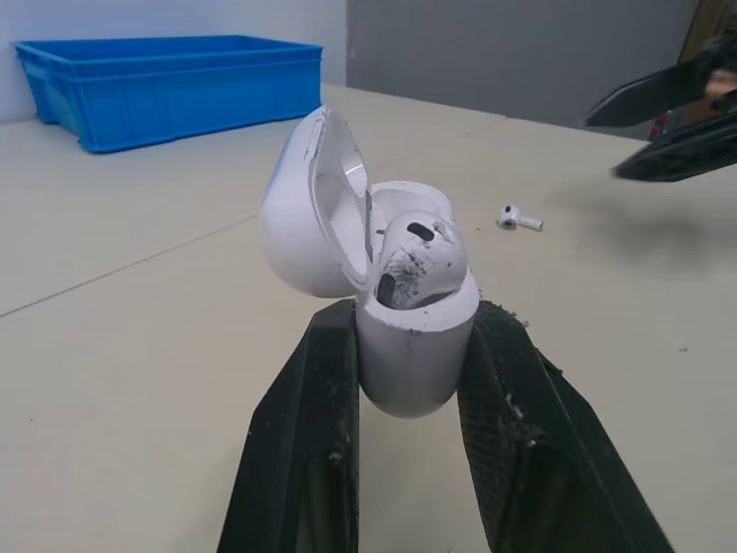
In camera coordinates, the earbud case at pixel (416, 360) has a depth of 2.8 in.
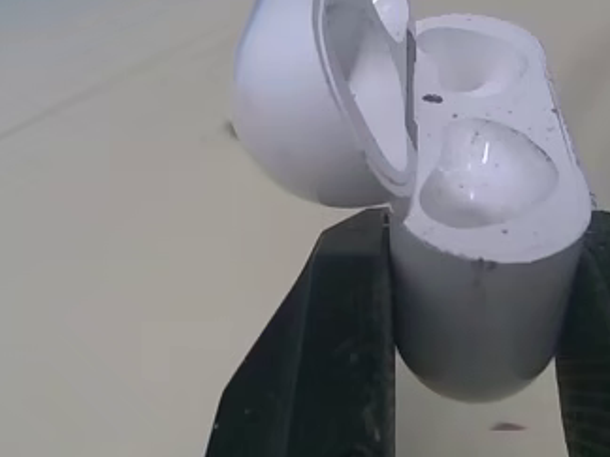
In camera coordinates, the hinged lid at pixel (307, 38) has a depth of 2.9 in.
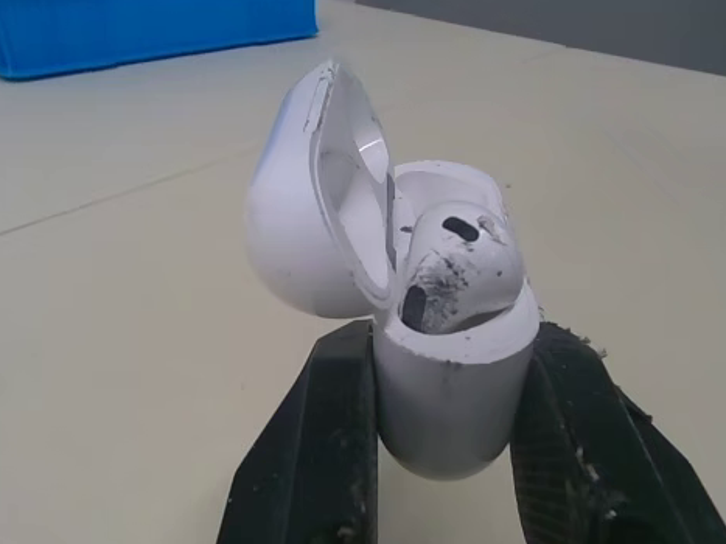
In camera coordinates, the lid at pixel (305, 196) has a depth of 2.6 in.
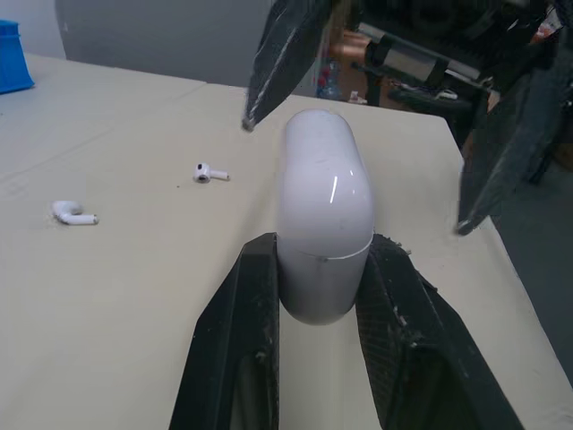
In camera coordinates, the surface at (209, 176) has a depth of 11.3 in.
